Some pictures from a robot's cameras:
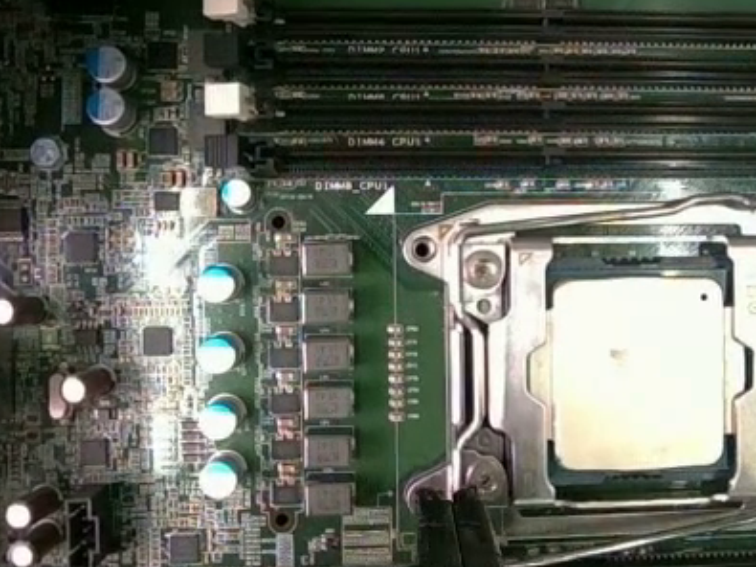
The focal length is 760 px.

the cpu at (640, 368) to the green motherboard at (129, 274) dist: 4.5 in
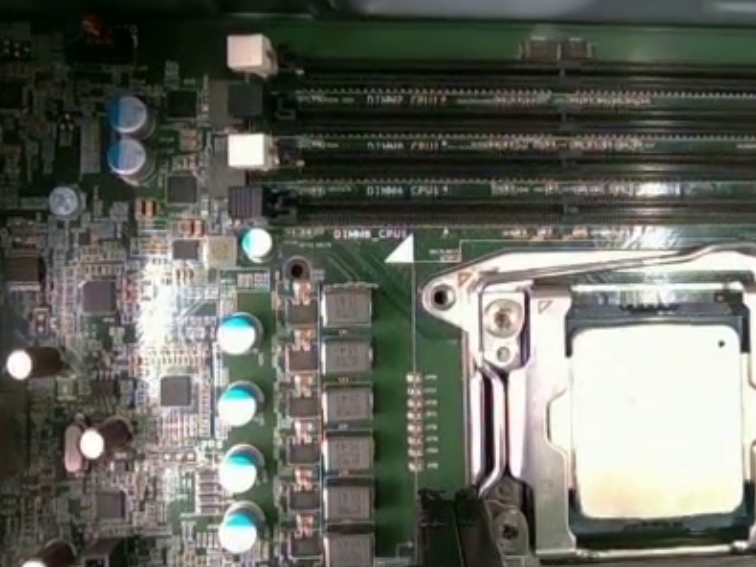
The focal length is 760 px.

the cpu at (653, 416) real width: 1.5 in
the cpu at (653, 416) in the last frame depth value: 6.6 in
